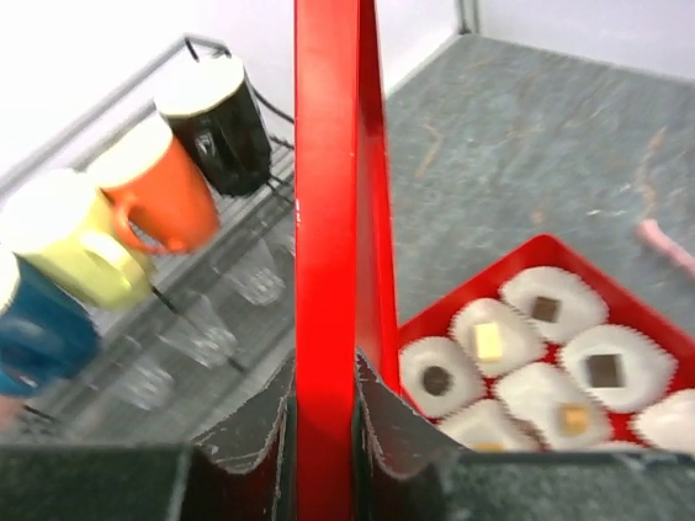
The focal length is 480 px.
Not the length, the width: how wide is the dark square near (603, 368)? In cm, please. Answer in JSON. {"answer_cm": 2.7}
